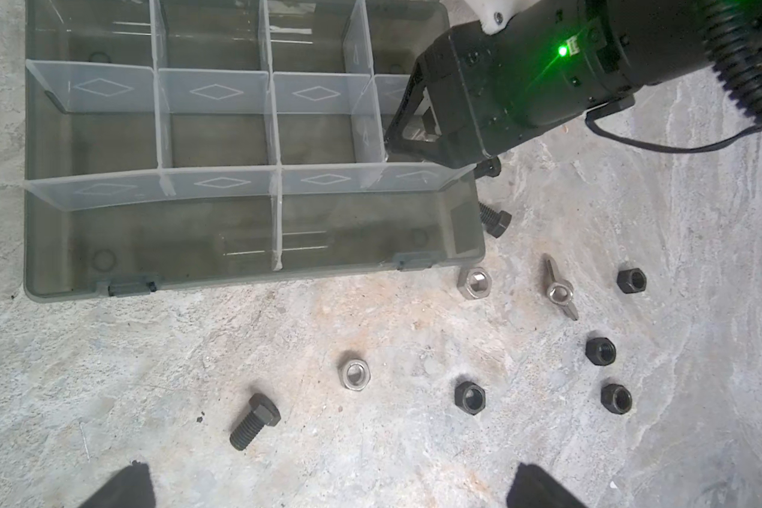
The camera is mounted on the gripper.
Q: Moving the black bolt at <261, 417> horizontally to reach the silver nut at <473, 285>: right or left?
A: Right
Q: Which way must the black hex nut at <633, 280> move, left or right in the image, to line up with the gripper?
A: Left
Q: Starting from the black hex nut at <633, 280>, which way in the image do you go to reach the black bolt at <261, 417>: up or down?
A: Down
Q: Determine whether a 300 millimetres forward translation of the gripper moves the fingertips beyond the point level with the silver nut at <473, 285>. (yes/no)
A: Yes
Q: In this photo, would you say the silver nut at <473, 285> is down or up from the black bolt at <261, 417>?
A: Up
